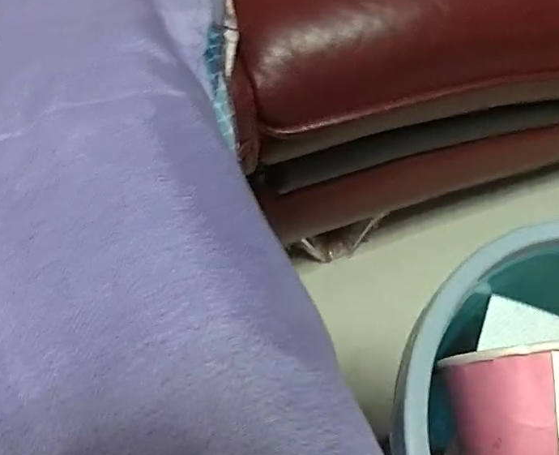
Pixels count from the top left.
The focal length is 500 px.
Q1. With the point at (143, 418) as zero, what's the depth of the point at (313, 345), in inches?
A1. ~1.2 inches

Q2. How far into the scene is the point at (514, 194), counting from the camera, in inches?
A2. ~31.5 inches

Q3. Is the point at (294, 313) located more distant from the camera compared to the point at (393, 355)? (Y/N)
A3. N

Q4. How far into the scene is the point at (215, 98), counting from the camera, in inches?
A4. ~13.8 inches

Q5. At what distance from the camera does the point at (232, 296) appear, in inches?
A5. ~5.6 inches

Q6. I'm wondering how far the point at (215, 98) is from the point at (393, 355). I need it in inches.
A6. ~16.8 inches

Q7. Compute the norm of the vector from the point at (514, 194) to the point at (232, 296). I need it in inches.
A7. ~30.8 inches

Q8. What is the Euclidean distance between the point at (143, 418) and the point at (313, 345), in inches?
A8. ~2.2 inches

